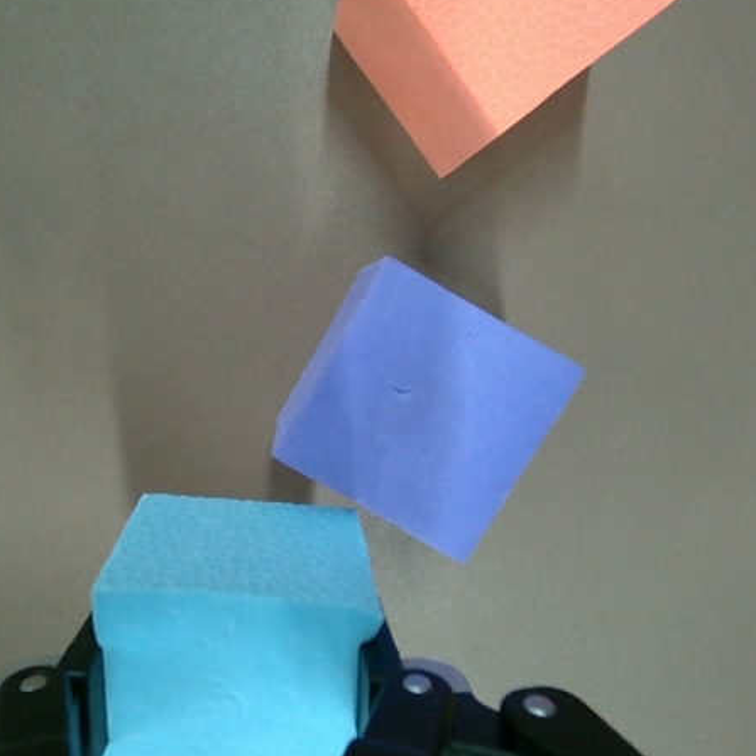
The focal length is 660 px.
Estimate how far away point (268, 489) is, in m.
0.24
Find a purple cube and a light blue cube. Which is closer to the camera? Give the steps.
Purple cube: at (428, 410), depth ≈ 17.0 cm
Light blue cube: at (234, 648), depth ≈ 13.1 cm
Compare the depths: 13.1 < 17.0
Closer: light blue cube
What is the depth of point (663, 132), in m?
0.21
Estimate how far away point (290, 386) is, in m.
0.23
